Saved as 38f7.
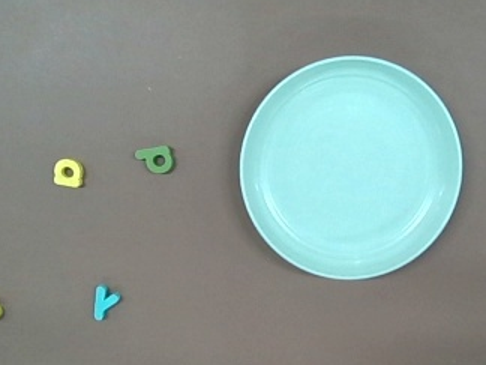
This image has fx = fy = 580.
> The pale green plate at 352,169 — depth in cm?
53.7
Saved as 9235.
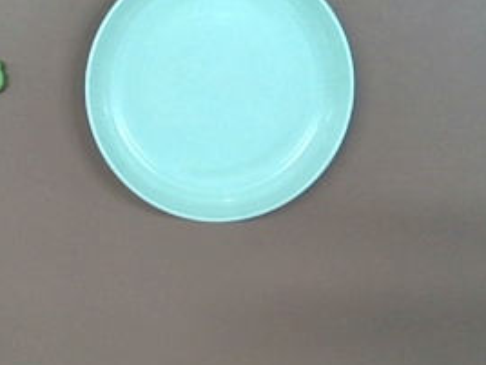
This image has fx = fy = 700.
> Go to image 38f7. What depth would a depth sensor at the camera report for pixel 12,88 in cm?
57.0
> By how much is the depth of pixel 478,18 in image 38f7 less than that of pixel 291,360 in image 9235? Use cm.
8.2
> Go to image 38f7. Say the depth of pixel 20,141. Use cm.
57.4
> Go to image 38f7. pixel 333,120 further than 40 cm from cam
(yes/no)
Yes
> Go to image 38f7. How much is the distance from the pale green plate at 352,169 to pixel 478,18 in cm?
17.4
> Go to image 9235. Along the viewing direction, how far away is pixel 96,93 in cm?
51.8
